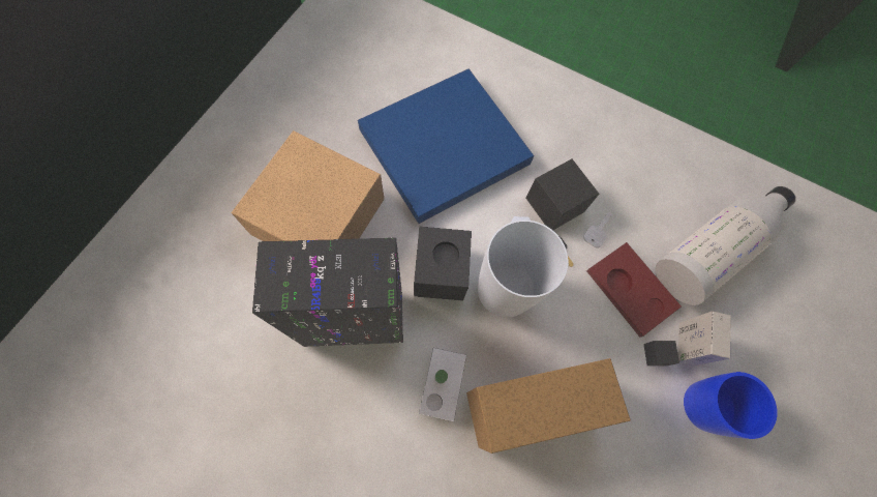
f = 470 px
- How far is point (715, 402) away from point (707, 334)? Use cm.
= 7
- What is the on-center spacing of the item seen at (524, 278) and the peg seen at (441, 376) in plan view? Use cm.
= 13
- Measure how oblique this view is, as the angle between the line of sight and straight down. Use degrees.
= 20
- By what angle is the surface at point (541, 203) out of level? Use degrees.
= 90
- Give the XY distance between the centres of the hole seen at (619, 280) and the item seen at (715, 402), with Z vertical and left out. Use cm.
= 17
